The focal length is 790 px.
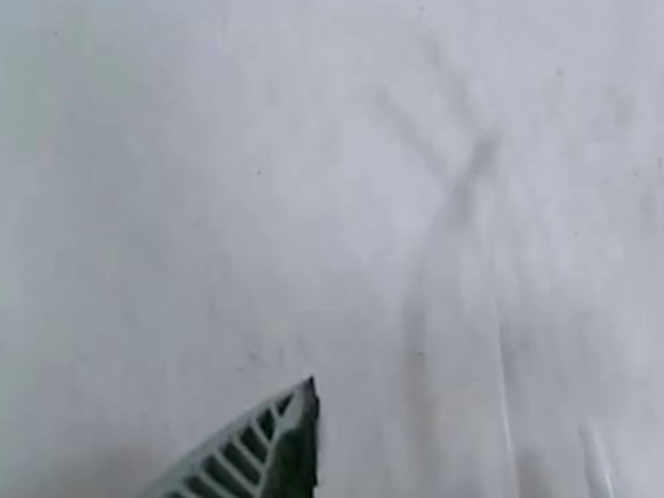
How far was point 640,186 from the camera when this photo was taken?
0.614 feet

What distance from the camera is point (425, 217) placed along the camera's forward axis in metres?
0.190

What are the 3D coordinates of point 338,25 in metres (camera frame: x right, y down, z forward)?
(0.002, -0.059, 0.208)

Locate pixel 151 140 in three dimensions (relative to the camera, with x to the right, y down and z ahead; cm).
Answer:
(-4.5, -2.7, 20.0)

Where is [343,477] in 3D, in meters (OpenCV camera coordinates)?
(0.002, 0.049, 0.170)

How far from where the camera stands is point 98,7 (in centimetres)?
21.6

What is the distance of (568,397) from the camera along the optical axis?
171mm

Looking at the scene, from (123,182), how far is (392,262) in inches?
2.73

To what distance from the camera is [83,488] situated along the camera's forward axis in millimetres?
175

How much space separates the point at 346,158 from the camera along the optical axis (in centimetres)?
19.7

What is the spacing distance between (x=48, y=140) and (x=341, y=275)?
0.271 feet

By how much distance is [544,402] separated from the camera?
6.75 inches

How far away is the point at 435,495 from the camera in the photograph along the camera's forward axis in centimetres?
16.7

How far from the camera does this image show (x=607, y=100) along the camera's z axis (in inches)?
7.71

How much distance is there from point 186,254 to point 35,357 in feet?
0.135

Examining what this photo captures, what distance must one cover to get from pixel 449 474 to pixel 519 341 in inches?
1.32

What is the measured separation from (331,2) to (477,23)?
39 millimetres

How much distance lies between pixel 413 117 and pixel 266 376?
7.4cm
